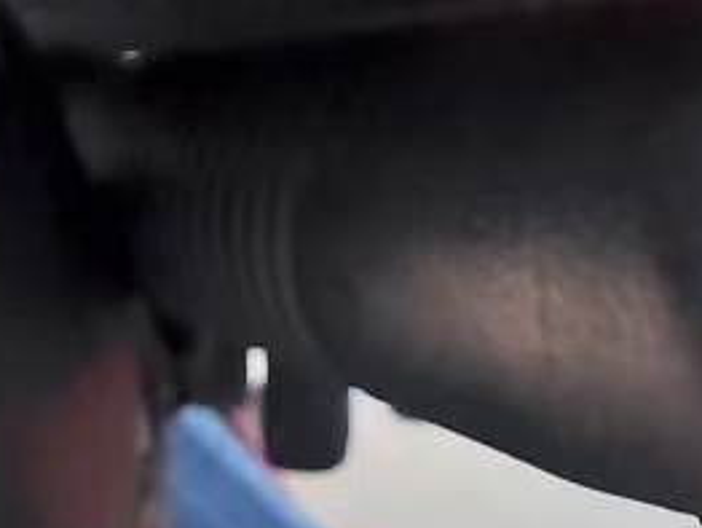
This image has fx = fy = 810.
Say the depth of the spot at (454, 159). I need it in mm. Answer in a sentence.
The distance between the lens and the spot at (454, 159) is 60 millimetres.
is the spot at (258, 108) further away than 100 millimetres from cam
Nope
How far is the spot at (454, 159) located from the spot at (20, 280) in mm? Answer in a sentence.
In the real scene, the spot at (454, 159) and the spot at (20, 280) are separated by 34 millimetres, point to point.
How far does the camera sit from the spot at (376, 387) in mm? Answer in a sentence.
Seen from the camera, the spot at (376, 387) lies at a depth of 69 millimetres.
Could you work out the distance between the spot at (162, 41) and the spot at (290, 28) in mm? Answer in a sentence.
The segment joining the spot at (162, 41) and the spot at (290, 28) has a length of 11 millimetres.
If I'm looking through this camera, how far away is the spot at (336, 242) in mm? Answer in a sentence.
In this image, the depth of the spot at (336, 242) is roughly 64 millimetres.
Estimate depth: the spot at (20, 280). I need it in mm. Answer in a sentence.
The spot at (20, 280) appears at a camera distance of 60 millimetres.
